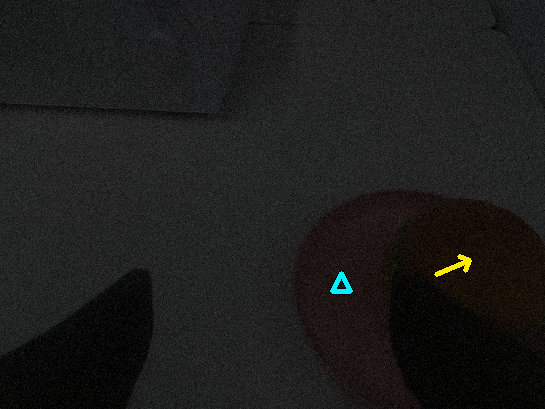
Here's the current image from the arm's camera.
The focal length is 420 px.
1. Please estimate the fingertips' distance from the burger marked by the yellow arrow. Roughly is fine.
200 millimetres
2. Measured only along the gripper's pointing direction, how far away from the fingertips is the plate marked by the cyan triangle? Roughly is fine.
214 millimetres
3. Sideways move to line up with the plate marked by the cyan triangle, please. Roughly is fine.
64 millimetres right
